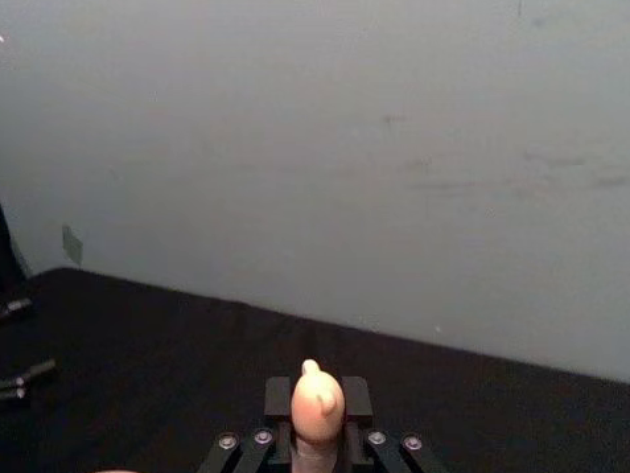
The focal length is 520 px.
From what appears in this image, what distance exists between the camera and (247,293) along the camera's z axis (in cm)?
63.7

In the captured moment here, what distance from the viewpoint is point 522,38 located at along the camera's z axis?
0.349 metres

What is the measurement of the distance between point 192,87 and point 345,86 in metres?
0.182

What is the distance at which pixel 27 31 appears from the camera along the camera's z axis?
0.643m

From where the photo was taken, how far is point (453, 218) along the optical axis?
438mm

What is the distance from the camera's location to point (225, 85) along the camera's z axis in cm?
50.6

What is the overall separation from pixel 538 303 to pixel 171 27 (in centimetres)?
42.6

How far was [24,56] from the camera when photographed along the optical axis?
67.0cm

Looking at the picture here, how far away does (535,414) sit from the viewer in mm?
399

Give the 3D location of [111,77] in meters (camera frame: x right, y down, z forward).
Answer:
(-0.238, -0.186, 0.593)

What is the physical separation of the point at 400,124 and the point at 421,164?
0.037 m

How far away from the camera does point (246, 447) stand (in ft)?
0.438

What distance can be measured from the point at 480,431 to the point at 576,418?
69 mm

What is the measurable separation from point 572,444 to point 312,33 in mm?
367

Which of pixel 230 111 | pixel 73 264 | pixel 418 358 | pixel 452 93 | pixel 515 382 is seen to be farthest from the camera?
pixel 73 264

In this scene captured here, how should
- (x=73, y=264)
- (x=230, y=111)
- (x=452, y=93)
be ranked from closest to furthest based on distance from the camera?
(x=452, y=93)
(x=230, y=111)
(x=73, y=264)

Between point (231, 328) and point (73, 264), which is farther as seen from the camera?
point (73, 264)

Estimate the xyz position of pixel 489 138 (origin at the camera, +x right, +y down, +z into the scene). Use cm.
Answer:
(12.9, -7.3, 39.1)

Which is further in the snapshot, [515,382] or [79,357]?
[79,357]

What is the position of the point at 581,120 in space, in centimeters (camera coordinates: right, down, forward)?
(17.8, -7.7, 35.2)

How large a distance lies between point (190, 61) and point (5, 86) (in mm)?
390

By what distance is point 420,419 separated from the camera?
16.39 inches

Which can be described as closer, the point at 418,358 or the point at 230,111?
the point at 418,358
